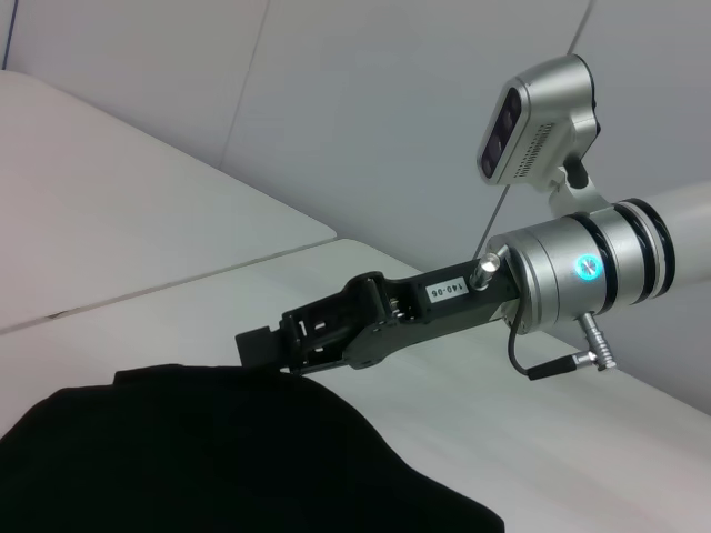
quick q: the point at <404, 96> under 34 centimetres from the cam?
No

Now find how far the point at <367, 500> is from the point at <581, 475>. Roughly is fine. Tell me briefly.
Around 23 centimetres, point to point.

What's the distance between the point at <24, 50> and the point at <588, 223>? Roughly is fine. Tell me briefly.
That's roughly 93 centimetres.

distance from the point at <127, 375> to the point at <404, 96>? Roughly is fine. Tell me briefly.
roughly 56 centimetres

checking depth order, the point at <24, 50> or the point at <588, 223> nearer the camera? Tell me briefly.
That's the point at <588, 223>.

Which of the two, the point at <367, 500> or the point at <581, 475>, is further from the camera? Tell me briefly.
The point at <581, 475> is further.

